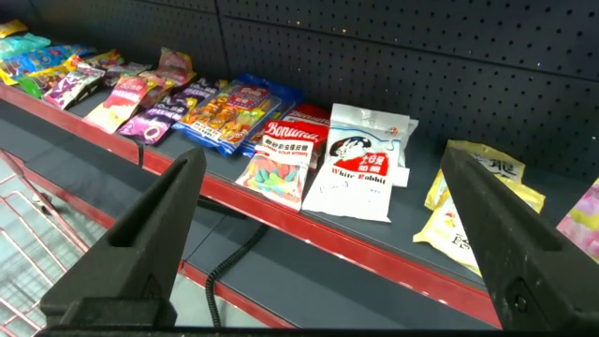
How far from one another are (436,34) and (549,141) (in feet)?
0.897

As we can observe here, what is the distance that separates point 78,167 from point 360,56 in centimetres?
111.3

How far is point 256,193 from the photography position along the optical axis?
524 millimetres

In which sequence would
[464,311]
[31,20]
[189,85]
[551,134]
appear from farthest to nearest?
[31,20], [189,85], [551,134], [464,311]

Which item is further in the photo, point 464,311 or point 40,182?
point 40,182

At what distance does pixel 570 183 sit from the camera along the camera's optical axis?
21.33 inches

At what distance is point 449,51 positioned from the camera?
51.2cm

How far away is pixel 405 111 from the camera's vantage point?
624mm

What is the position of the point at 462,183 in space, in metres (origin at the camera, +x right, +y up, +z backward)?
(0.061, -0.005, -0.114)

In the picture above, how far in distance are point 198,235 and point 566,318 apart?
3.111 feet

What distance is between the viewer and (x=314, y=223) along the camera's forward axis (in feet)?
1.605

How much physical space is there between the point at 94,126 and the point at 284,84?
1.422 ft

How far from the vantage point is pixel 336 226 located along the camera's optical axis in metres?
0.479

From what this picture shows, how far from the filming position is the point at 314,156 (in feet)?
1.798

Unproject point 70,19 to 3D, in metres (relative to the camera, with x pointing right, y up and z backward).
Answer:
(-0.734, 0.485, -0.978)

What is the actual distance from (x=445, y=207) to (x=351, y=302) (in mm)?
433

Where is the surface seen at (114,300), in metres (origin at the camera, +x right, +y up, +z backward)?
(-0.039, -0.028, -0.065)

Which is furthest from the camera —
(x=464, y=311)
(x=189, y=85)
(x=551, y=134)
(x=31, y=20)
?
(x=31, y=20)

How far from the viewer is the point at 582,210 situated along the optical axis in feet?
1.273

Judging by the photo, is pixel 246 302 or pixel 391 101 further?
pixel 246 302

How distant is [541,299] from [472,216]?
0.038m

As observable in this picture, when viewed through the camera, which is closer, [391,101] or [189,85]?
[391,101]

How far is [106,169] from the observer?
3.693 feet
